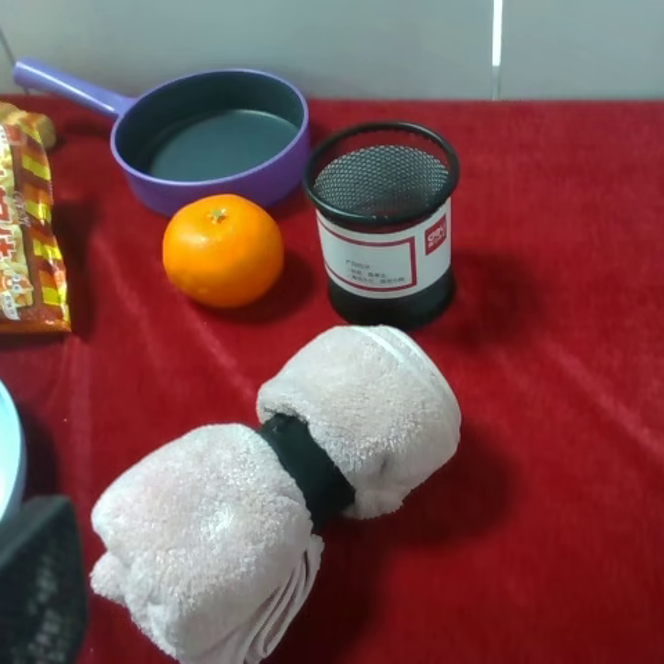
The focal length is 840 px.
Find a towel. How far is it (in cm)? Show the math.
Position in the image: (205, 526)
Edges: (139, 624), (405, 335)
Span in pixels = √((405 - 139)² + (624 - 335)²) = 393 px
Real span ≈ 17.6 cm
Depth = focal length × real span / span in pixels = 840 × 17.6 / 393 = 37.6 cm
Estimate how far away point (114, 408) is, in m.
0.491
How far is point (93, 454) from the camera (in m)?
0.471
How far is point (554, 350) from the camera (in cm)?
49.5
